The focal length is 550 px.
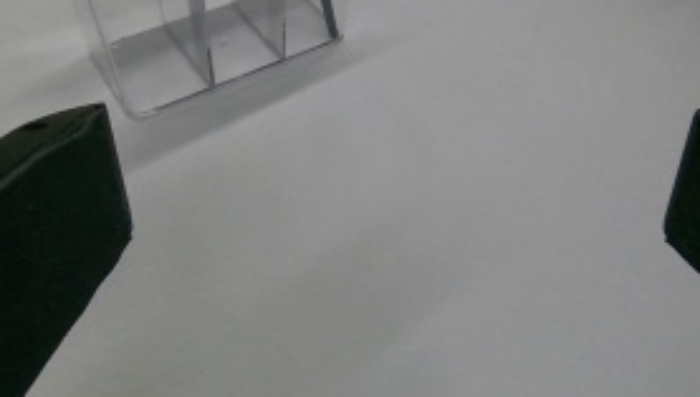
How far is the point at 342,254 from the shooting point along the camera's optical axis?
23.4 centimetres

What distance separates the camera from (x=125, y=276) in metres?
0.219

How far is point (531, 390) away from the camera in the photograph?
0.208 metres

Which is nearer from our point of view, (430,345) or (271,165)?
(430,345)

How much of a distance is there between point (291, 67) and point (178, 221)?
10.8cm

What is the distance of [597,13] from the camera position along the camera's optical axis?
0.350 meters

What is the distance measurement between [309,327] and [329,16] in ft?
0.538

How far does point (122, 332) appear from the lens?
207 millimetres

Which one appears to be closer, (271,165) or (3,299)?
(3,299)

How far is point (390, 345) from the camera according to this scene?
213 millimetres

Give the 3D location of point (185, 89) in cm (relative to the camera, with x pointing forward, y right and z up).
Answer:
(27.4, -8.2, 5.4)

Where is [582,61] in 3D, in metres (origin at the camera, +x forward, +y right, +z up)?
(0.321, 0.139, 0.082)

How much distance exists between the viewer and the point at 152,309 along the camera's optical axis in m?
0.212

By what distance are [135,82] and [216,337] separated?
0.456 ft

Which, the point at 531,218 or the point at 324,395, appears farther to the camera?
the point at 531,218

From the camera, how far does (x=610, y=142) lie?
28.5cm

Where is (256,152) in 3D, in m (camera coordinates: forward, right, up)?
(0.260, -0.044, 0.022)

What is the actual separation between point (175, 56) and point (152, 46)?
0.67 inches

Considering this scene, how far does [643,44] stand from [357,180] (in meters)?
0.218

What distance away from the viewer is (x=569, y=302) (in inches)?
9.06

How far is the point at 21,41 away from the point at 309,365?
22.8 centimetres

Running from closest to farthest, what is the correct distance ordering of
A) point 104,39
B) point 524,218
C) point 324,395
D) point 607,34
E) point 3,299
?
point 3,299, point 324,395, point 104,39, point 524,218, point 607,34

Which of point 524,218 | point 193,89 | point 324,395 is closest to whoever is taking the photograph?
point 324,395
